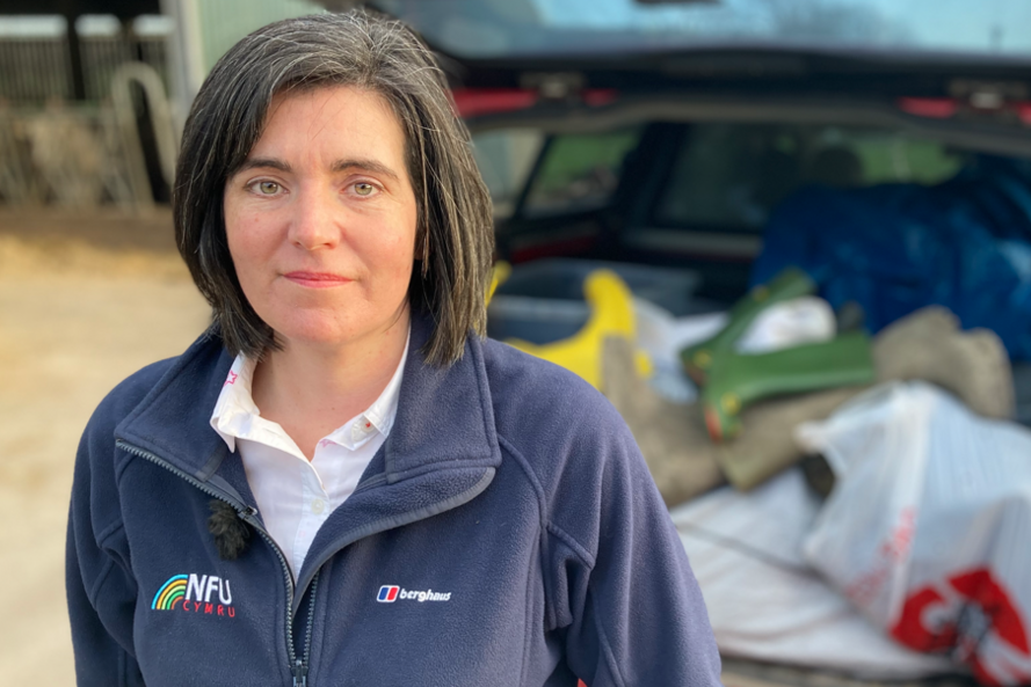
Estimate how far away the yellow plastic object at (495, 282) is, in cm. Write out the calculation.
Opposite edges: (510, 264), (484, 302)
Actual span ≈ 17.5 cm
Apparent span = √((510 − 484)² + (302 − 264)²) = 46 px
Focal length ≈ 920 px
Distance from the camera = focal length × actual span / apparent span = 920 × 17.5 / 46 = 350.0 cm
